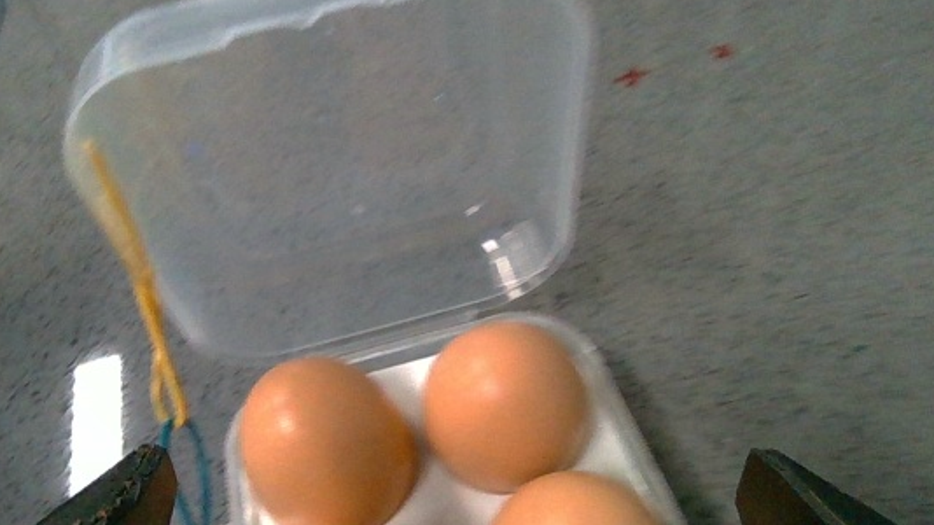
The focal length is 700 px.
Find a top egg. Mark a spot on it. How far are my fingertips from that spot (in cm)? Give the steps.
Where the fingertips would meet: at (442, 467), depth ≈ 10.0 cm
Top egg: at (504, 389), depth ≈ 15.9 cm
Forward = object depth − fingertip depth = 15.9 − 10.0 = 5.9 cm
Right of the fingertips ≈ 1.9 cm
Down from the fingertips ≈ -0.5 cm
Total distance = √(forward² + right² + down²) = √(5.9² + 1.9² + (-0.5)²) = 6.2 cm
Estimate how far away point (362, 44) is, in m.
0.155
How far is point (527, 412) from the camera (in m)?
0.158
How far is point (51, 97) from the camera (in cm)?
40.5
